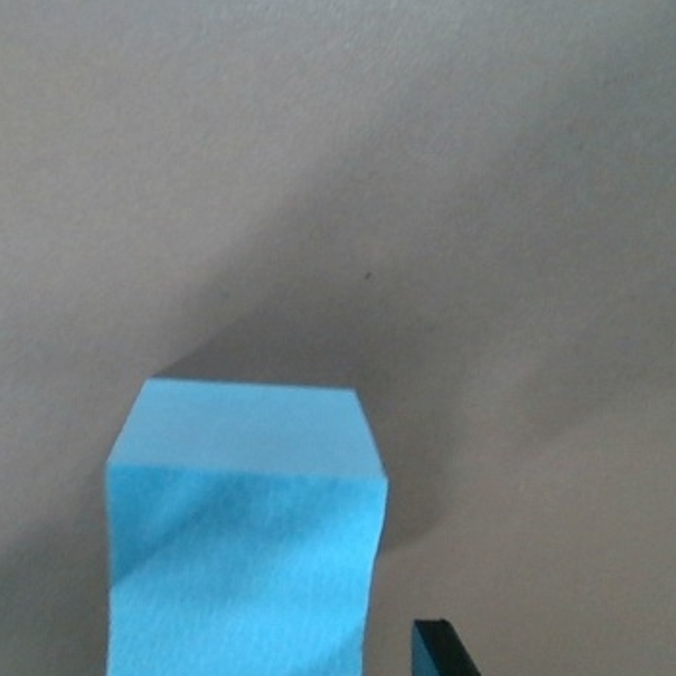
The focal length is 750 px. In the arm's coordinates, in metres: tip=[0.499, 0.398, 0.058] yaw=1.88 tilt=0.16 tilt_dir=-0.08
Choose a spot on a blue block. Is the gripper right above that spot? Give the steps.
Blue block: pixel (243, 563)
Spot straight below the gripper: (194, 636)
Offset right in the image ~ 0.011 m
Offset up in the image ~ 0.026 m
Image right, in the arm's axes = (cos(yaw), sin(yaw)) = (cos(1.88), sin(1.88)) = (-0.304, 0.953)
Image up, in the arm's axes = (-sin(yaw), cos(yaw)) = (-0.953, -0.304)
Move = offset right * image right + offset up * image up = 0.011 * (-0.304, 0.953) + 0.026 * (-0.953, -0.304) = (-0.028, 0.003) m
Target = tip + move = (0.499, 0.398) + (-0.028, 0.003) = (0.471, 0.401) m
Distance to move = sqrt((-0.028)**2 + 0.003**2) = 0.028 m
Lined up (within 0.02 m)? 0.028 >= 0.02, so no
